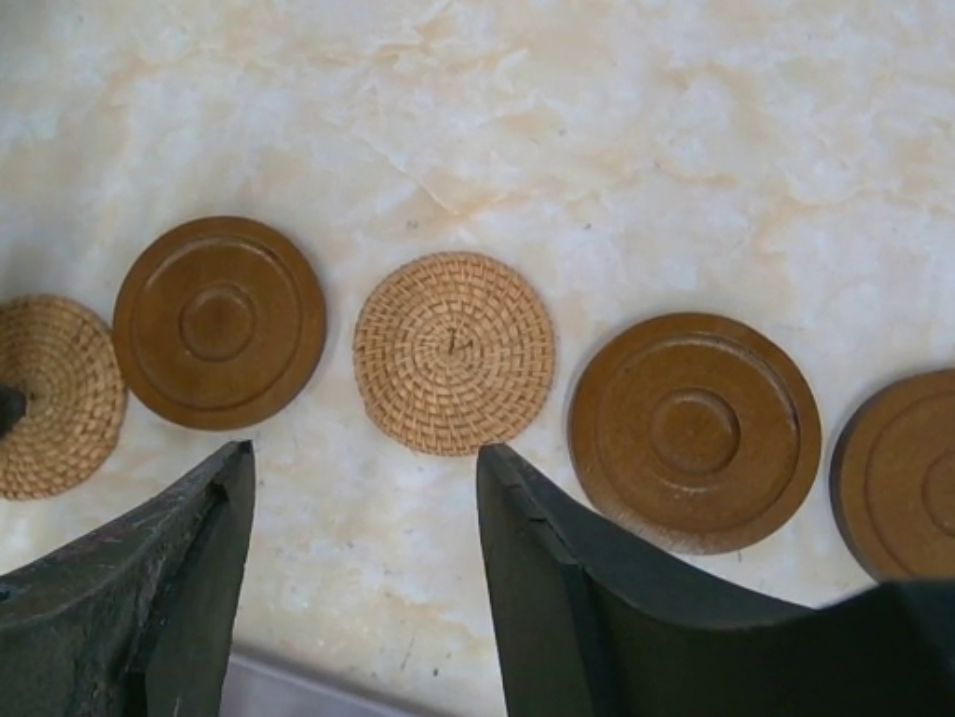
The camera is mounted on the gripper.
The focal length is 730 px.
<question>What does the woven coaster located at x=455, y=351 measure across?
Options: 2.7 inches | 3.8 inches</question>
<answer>3.8 inches</answer>
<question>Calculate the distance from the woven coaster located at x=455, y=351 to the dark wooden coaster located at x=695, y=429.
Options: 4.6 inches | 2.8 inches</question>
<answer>4.6 inches</answer>
